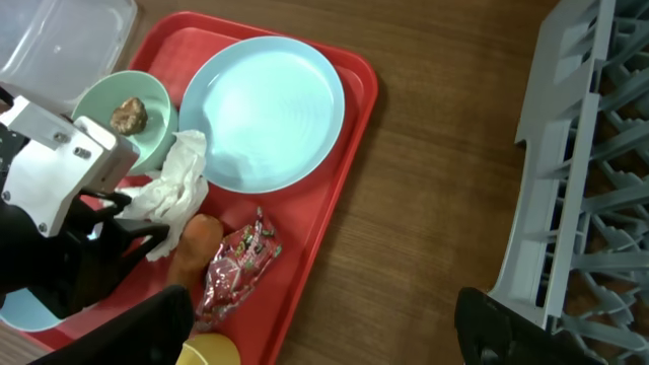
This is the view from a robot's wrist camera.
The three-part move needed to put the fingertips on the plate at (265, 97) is 6.7 cm to the left, 0.2 cm up and 31.2 cm forward.
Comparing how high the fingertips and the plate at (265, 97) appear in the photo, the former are lower.
